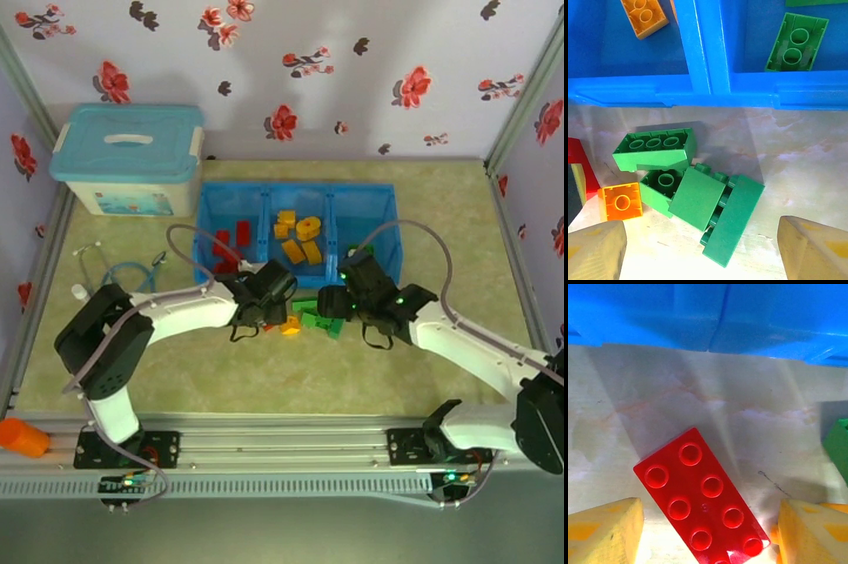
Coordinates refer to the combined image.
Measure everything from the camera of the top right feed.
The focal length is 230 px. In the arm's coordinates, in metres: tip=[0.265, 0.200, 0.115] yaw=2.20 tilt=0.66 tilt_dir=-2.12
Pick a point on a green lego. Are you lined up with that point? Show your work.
Green lego: pixel (797, 42)
Going straight down, the gripper lands at: (730, 207)
Offset right in the picture ≈ 0.056 m
Offset up in the picture ≈ 0.123 m
Picture right, in the arm's axes = (cos(yaw), sin(yaw)) = (cos(2.20), sin(2.20)) = (-0.589, 0.808)
Picture up, in the arm's axes = (-sin(yaw), cos(yaw)) = (-0.808, -0.589)
Move = offset right × picture right + offset up × picture up = 0.056 × (-0.589, 0.808) + 0.123 × (-0.808, -0.589) = (-0.132, -0.027) m
Target = tip + move = (0.265, 0.200) + (-0.132, -0.027) = (0.133, 0.173) m
Length of the move = √((-0.132)² + (-0.027)²) = 0.135 m
Lined up (within 0.02 m)? 0.135 ≥ 0.02, so no
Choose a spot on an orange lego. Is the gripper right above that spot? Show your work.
Orange lego: pixel (622, 202)
Going straight down, the gripper lands at: (730, 207)
Offset right in the picture ≈ -0.099 m
Offset up in the picture ≈ 0.002 m
Picture right, in the arm's axes = (cos(yaw), sin(yaw)) = (cos(2.20), sin(2.20)) = (-0.589, 0.808)
Picture up, in the arm's axes = (-sin(yaw), cos(yaw)) = (-0.808, -0.589)
Move = offset right × picture right + offset up × picture up = -0.099 × (-0.589, 0.808) + 0.002 × (-0.808, -0.589) = (0.057, -0.081) m
Target = tip + move = (0.265, 0.200) + (0.057, -0.081) = (0.322, 0.119) m
Length of the move = √(0.057² + (-0.081)²) = 0.099 m
Lined up (within 0.02 m)? 0.099 ≥ 0.02, so no
